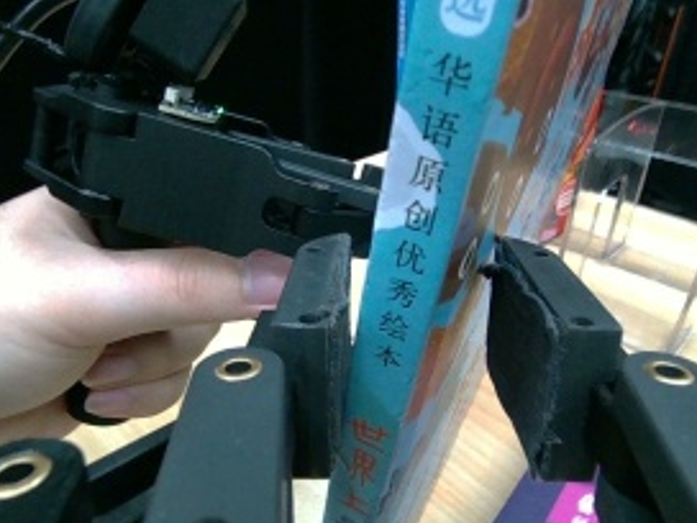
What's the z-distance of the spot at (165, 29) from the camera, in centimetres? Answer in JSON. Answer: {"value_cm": 15}
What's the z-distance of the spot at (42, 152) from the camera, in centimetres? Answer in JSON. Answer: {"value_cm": 15}
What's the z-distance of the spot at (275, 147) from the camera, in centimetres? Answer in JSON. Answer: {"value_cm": 20}
